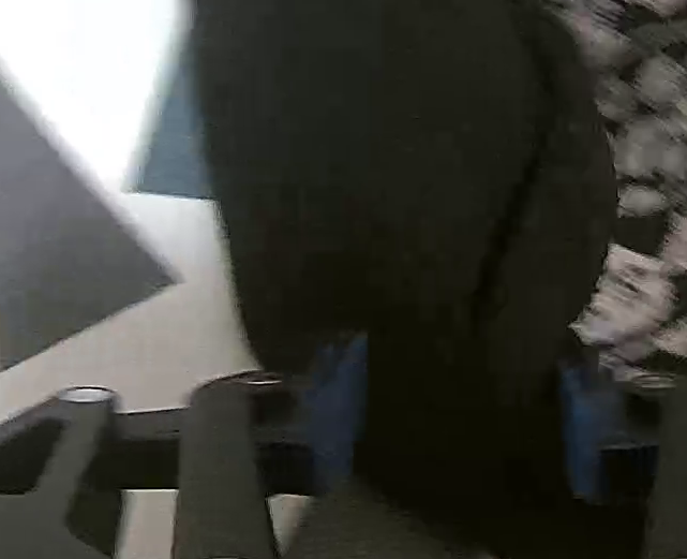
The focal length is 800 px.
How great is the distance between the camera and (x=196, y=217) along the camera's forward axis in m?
0.205

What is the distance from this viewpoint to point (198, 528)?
74mm

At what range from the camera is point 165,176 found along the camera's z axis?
0.211m

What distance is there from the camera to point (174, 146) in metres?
0.216

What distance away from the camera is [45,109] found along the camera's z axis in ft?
0.731
